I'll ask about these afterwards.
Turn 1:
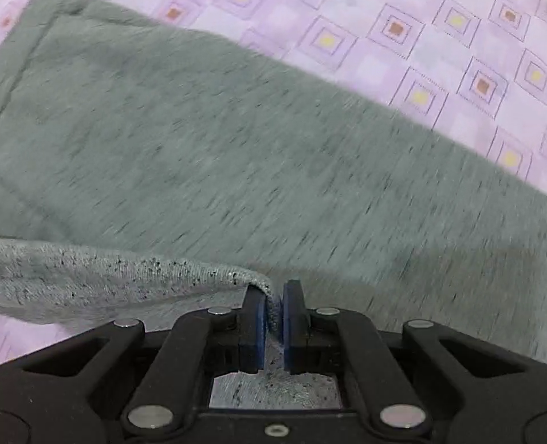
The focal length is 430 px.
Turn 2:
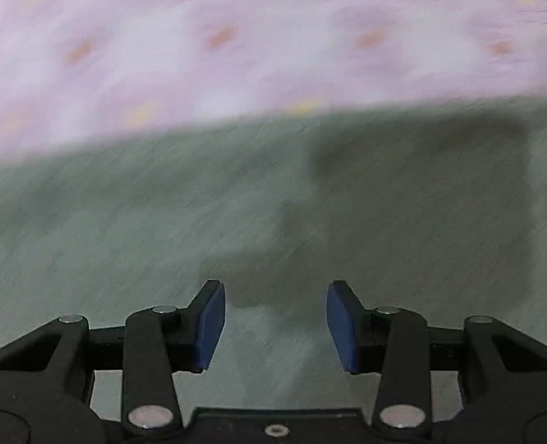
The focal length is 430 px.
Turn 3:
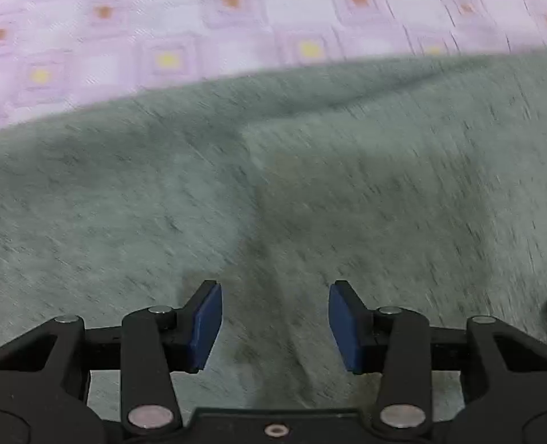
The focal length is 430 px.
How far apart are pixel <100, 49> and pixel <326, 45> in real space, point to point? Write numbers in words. twelve centimetres
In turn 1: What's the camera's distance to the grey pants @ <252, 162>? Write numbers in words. twenty-five centimetres
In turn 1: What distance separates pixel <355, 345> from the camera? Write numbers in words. nine centimetres
